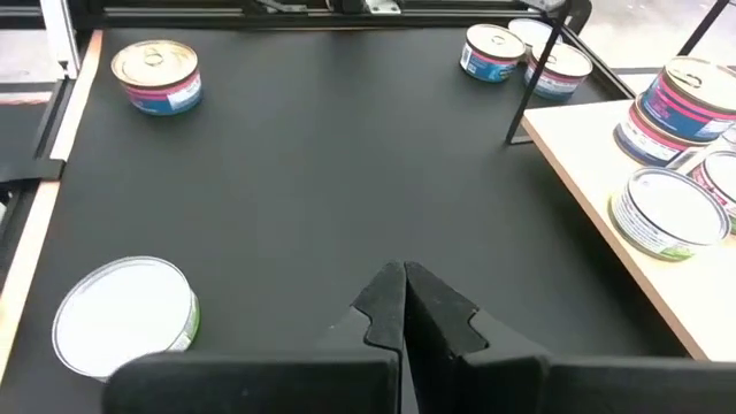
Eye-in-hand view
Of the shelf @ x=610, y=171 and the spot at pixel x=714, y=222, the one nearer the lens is the spot at pixel x=714, y=222.
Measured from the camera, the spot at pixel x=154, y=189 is 14 inches away.
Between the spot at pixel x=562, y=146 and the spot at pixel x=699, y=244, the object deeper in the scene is the spot at pixel x=562, y=146.
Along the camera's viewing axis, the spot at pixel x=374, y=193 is 16 inches out.
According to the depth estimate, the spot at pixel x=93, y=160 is 15 inches from the camera.
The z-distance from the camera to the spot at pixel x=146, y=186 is 14 inches.
